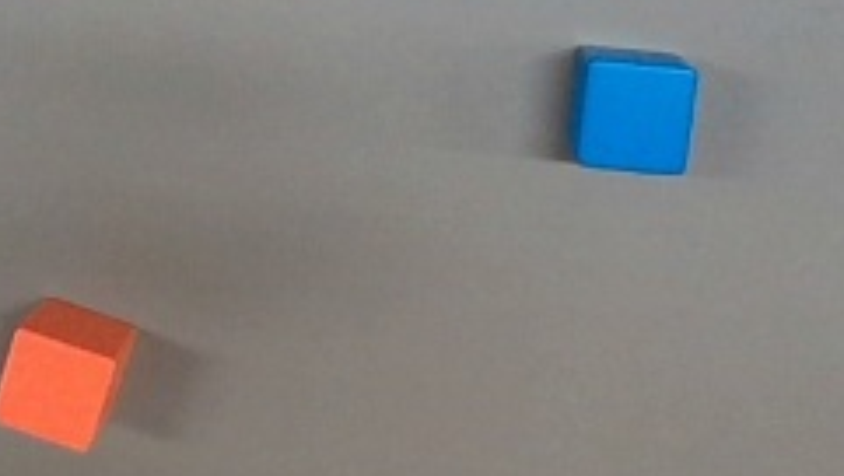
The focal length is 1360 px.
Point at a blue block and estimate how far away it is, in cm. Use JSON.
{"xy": [635, 99], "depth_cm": 60.4}
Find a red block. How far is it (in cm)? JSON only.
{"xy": [68, 348], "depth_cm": 63.2}
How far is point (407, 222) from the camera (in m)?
0.67
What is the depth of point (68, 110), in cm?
65.9
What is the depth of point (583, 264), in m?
0.67
